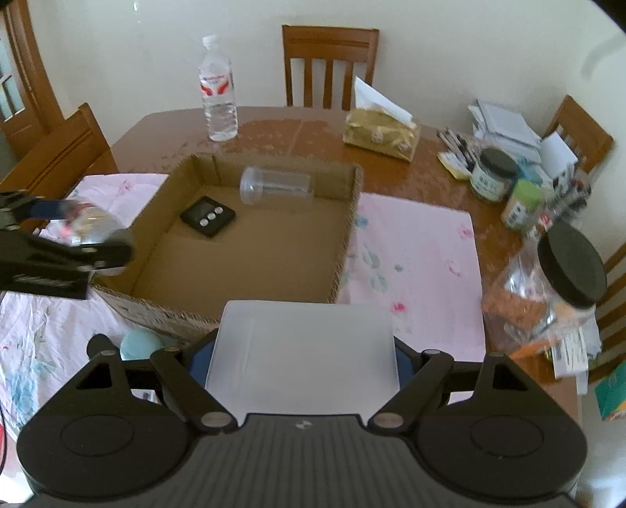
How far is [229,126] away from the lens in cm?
51.5

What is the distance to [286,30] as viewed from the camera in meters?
0.862

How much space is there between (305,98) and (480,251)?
1.047 meters

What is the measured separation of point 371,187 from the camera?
43.6 cm

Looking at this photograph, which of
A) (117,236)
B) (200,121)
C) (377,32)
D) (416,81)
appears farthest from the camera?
(416,81)

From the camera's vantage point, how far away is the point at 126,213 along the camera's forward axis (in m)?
0.415

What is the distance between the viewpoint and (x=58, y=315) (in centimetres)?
30.4

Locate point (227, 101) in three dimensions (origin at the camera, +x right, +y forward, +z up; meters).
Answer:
(-0.146, 0.470, 0.316)

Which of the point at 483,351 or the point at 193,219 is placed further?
the point at 193,219

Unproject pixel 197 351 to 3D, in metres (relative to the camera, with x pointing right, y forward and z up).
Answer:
(-0.044, 0.110, -0.034)

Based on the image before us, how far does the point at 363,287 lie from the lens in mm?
332

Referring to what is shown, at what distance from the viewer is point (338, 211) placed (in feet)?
1.272

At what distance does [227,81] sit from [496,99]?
118.9 centimetres

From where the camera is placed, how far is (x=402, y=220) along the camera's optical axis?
1.288 ft

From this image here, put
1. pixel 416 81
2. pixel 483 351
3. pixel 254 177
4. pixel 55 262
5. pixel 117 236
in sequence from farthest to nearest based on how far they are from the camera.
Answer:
pixel 416 81
pixel 254 177
pixel 483 351
pixel 117 236
pixel 55 262

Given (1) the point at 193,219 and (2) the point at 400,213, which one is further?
(2) the point at 400,213

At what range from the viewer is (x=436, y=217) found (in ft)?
1.299

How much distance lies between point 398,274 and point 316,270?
10.3 cm

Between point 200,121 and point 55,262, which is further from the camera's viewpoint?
point 200,121

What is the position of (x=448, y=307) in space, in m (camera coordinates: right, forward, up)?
(0.171, 0.313, -0.047)

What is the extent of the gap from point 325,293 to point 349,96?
3.557 ft

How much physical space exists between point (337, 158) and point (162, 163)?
0.338 m

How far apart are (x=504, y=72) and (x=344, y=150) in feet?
3.461
